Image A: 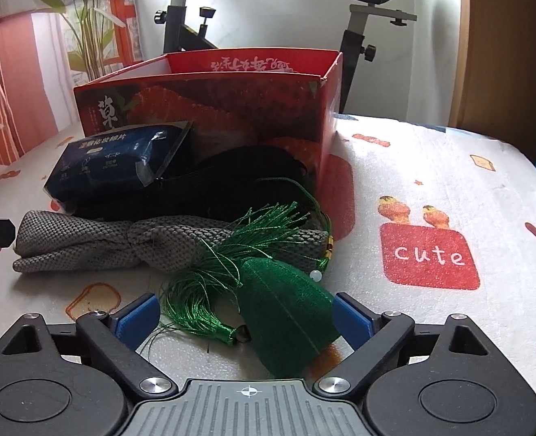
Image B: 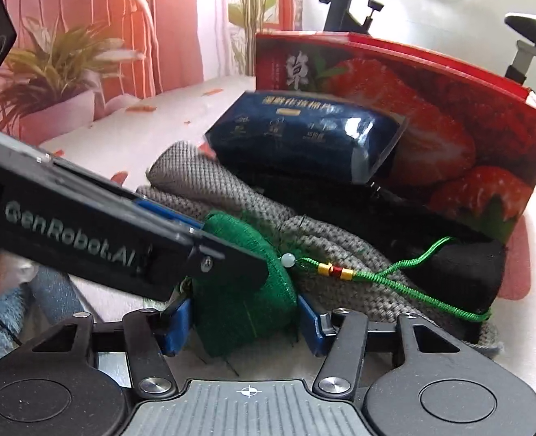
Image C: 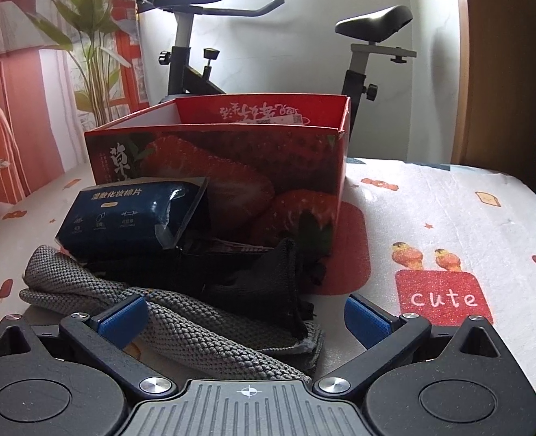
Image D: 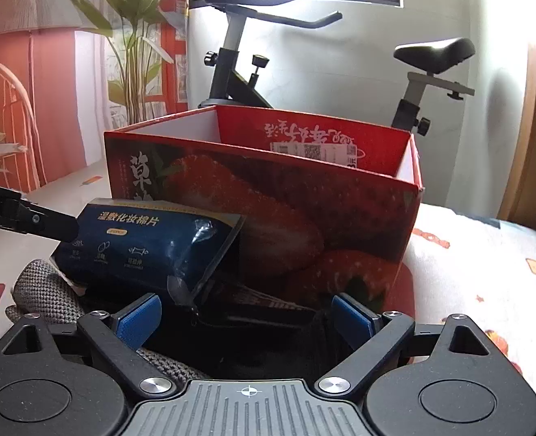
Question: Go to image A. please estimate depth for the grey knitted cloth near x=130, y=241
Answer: 22.3 cm.

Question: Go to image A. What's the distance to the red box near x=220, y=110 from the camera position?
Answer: 26.6 cm.

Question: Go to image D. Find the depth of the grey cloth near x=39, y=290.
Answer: 18.8 cm.

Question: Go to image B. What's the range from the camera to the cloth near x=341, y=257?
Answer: 15.3 cm.

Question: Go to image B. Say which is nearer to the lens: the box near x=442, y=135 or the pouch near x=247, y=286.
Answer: The pouch.

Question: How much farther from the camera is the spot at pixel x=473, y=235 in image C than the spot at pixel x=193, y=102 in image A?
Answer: 4.7 cm.

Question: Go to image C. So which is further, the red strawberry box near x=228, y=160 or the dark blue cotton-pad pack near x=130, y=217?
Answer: The red strawberry box.

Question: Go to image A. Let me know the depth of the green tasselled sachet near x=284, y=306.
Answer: 15.5 cm.

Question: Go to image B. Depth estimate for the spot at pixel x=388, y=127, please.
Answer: 20.5 cm.

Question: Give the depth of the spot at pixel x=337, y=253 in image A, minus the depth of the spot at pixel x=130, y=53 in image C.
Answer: -49.9 cm.

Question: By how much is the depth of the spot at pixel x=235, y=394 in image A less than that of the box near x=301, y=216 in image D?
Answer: 16.1 cm.

